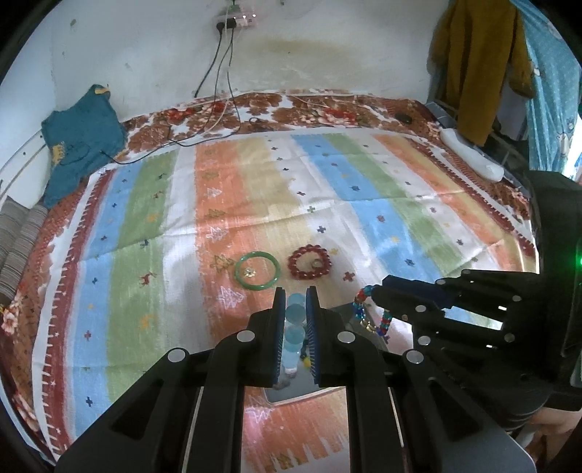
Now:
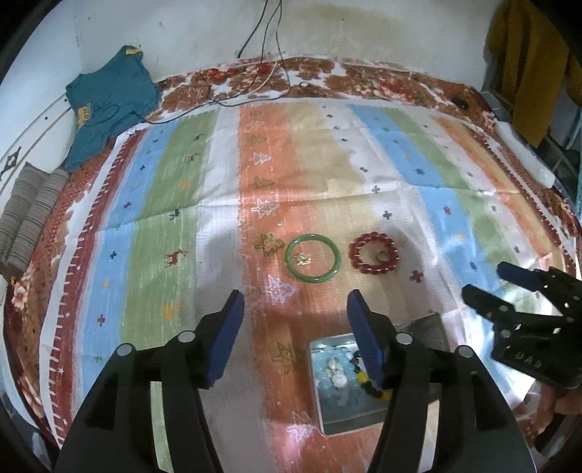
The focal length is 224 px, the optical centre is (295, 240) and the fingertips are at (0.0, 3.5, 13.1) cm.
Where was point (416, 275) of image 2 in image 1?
[348, 276]
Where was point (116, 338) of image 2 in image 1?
[103, 350]
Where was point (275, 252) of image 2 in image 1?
[226, 269]
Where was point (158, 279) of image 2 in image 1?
[134, 298]
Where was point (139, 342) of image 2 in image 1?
[123, 351]
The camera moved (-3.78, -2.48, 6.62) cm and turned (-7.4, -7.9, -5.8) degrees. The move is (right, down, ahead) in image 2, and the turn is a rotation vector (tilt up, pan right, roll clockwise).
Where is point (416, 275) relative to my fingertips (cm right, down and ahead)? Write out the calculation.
Same point in image 1: (348, 276)
Lens distortion: too large to triangulate
Depth ~ 27.6 cm
Right of the camera ~ 16.8 cm
Down from the camera ~ 4.9 cm
Offset = (right, down, depth) - fingertips = (16.8, 4.9, 27.6) - (0.0, 3.5, 13.1) = (16.8, 1.4, 14.5) cm
Would the fingertips close on that exact spot? no
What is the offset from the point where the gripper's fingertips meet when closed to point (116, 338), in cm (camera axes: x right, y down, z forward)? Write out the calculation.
Same point in image 1: (103, 350)
Lens distortion: too large to triangulate
Depth ~ 20.7 cm
Right of the camera ~ -24.0 cm
Down from the camera ~ 13.3 cm
Offset = (right, down, depth) - fingertips = (-24.0, 13.3, 20.7) - (0.0, 3.5, 13.1) = (-24.0, 9.8, 7.6) cm
Would the fingertips close on that exact spot? no
